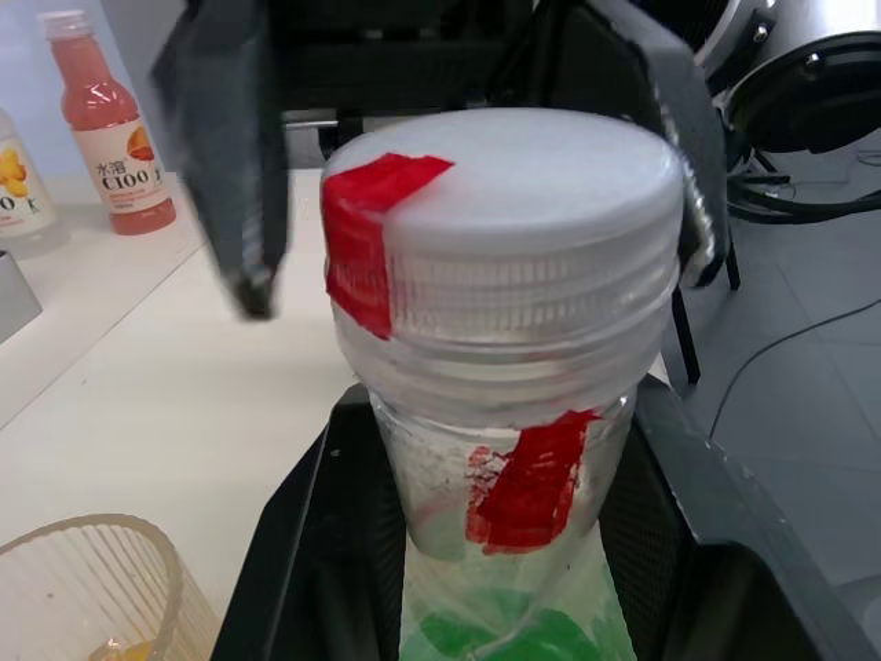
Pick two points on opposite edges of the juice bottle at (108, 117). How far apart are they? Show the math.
Physical size ≈ 6.1 cm
Edges: (74, 133), (136, 105)
Size in pixels = √((136 − 74)² + (133 − 105)²) = 68 px
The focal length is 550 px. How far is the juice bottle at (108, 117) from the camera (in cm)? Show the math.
Distance from the camera = focal length × physical size ÷ size in pixels = 550 × 6.1 ÷ 68 = 49.3 cm
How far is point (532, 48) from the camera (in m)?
0.101
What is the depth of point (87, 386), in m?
0.357
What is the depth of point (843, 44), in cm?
19.2
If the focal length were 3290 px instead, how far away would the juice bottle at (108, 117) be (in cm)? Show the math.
Distance from the camera = focal length × physical size ÷ size in pixels = 3290 × 6.1 ÷ 68 = 295.1 cm
